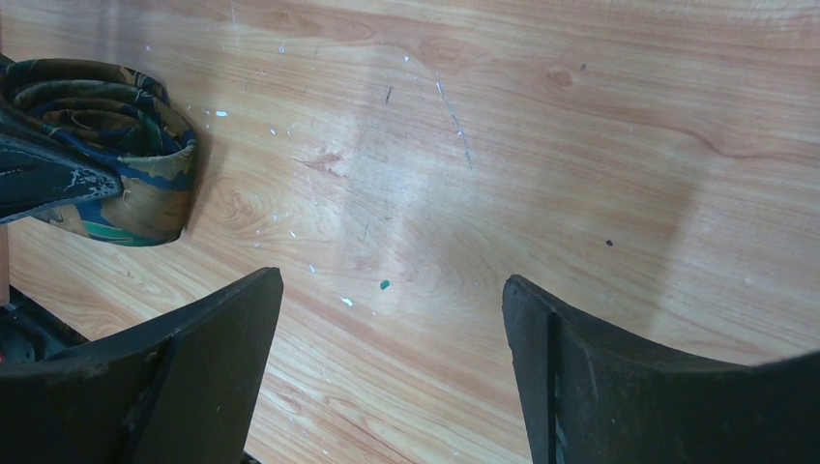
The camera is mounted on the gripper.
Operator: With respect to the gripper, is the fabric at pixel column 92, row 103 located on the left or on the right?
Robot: Left.
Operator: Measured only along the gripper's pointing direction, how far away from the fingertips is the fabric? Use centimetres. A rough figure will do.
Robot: 11cm.
